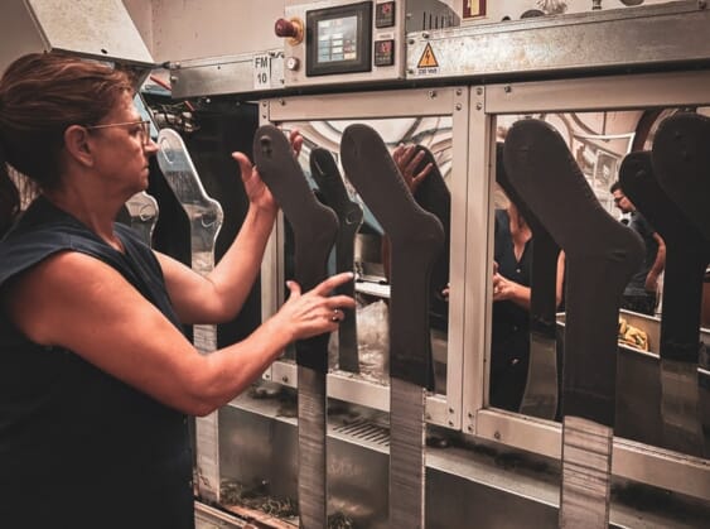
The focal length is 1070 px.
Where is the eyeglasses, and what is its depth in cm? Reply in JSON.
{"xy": [140, 124], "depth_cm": 213.0}
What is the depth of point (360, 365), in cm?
276.9
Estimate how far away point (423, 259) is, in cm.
225.1
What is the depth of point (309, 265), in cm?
244.3
